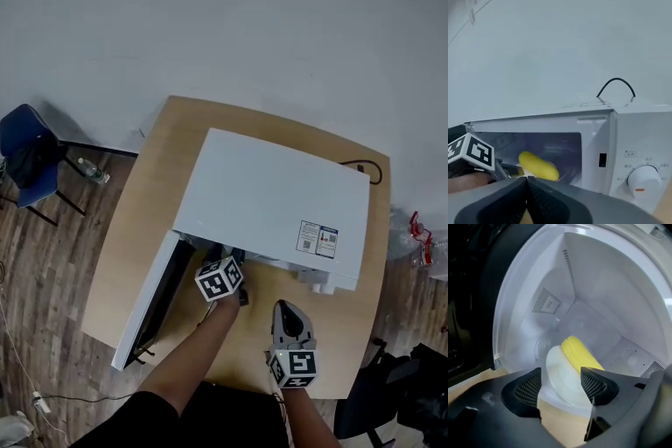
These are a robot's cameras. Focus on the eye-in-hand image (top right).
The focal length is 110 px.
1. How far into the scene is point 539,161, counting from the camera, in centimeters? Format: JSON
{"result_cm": 30.3}
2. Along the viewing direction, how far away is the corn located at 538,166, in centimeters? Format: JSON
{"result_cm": 28.6}
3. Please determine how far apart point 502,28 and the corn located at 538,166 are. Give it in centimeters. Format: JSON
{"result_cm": 99.6}
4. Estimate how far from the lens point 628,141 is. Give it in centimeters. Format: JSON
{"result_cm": 11.1}
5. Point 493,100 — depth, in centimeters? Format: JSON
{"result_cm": 84.3}
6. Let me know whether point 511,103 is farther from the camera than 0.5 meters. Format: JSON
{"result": true}
